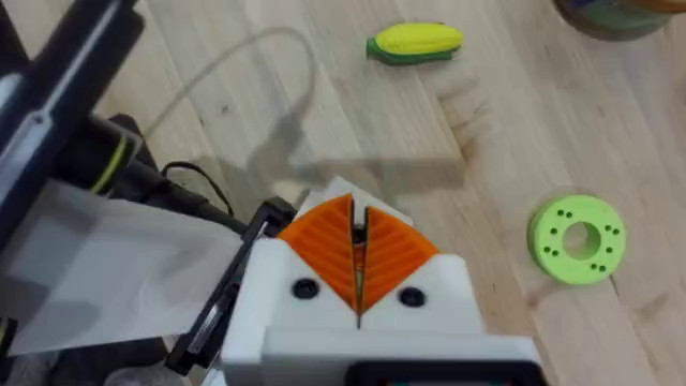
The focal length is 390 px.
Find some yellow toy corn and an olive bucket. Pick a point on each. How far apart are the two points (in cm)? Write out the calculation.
Yellow toy corn: at (417, 44), depth: about 36.1 cm
Olive bucket: at (611, 16), depth: about 34.7 cm
Gap in the image plane: about 17.1 cm
Depth gap = 36.1 - 34.7 = 1.4 cm
Distance = sqrt(gap in the image plane^2 + depth gap^2) = sqrt(17.1^2 + 1.4^2) = 17.2 cm
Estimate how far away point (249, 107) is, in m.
0.395
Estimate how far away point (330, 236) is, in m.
0.144
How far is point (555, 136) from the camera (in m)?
0.397
